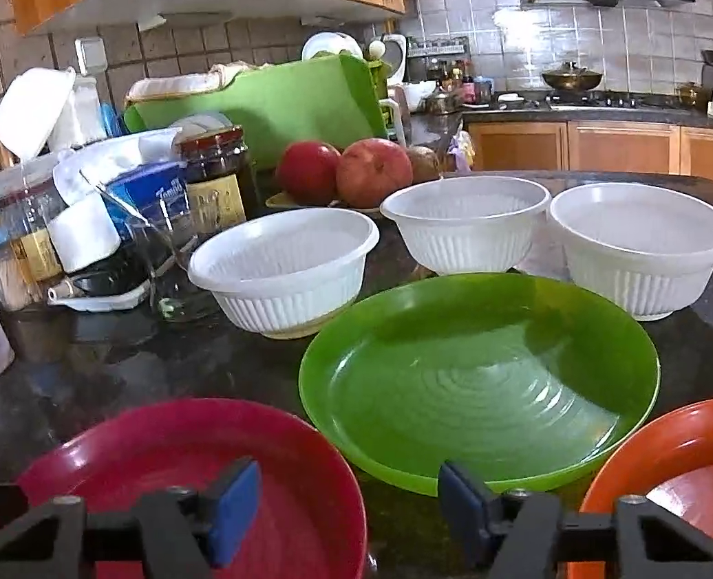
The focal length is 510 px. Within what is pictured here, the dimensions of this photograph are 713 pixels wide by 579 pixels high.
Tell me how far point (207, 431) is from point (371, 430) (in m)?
0.081

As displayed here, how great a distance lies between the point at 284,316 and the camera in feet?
0.995

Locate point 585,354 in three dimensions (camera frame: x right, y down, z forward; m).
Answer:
(0.125, 0.033, 0.259)

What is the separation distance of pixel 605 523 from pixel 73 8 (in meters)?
1.043

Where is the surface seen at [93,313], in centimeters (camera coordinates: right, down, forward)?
(-24.4, 1.8, 43.2)

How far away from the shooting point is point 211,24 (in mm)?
1386

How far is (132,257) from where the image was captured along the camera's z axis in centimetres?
44.1

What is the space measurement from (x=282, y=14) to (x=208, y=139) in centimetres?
158.7

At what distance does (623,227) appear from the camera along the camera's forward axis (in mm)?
333

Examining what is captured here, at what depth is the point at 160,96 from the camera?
70.4cm

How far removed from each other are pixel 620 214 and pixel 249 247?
272 millimetres

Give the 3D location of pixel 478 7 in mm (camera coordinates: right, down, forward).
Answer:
(697, -1655, 2602)

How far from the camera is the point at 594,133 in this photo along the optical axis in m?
2.222

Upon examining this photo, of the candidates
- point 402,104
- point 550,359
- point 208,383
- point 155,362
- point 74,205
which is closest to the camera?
point 550,359

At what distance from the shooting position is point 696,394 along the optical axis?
8.71 inches

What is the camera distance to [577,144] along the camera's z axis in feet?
7.471

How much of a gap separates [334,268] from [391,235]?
205 mm

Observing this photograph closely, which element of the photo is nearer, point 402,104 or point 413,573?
point 413,573

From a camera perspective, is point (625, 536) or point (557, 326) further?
point (557, 326)

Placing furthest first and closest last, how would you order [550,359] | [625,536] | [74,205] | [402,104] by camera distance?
[402,104] → [74,205] → [550,359] → [625,536]

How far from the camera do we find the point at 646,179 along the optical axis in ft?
1.872

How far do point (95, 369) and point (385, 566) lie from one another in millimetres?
269

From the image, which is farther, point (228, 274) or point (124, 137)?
point (124, 137)
